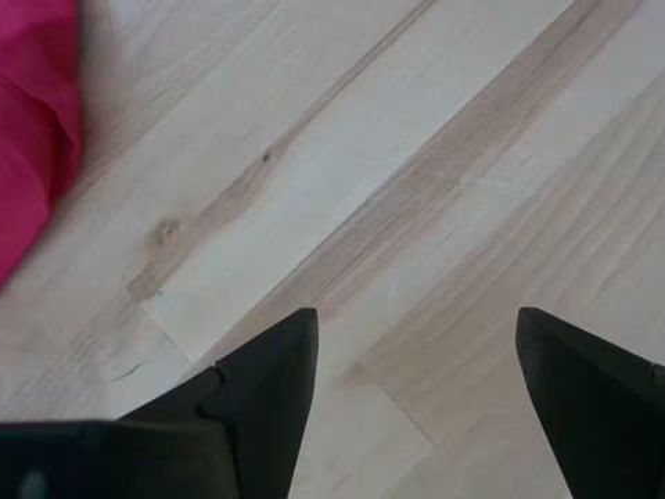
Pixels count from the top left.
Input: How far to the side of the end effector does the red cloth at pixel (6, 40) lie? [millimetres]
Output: Best guess: 162 mm left.
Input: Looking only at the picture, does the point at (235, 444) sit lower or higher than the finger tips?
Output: In the picture, the point at (235, 444) appears lower than the finger tips.
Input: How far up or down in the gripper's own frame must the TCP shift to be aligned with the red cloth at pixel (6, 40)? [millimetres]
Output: Go 75 mm up.
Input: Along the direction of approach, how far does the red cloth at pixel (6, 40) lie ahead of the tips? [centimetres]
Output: Roughly 10.1 cm ahead of the tips.
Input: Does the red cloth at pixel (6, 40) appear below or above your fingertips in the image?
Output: The red cloth at pixel (6, 40) appears above the fingertips in the image.
